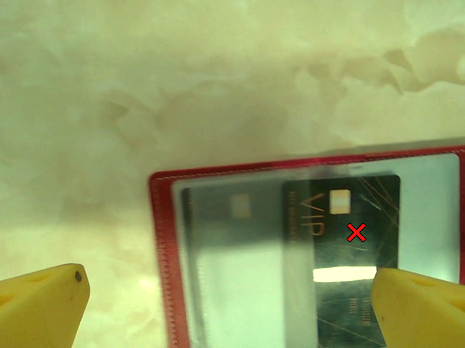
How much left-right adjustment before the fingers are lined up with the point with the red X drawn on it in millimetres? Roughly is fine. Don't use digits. right sixty millimetres
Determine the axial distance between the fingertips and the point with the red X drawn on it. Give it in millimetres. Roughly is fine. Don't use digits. forty-two millimetres
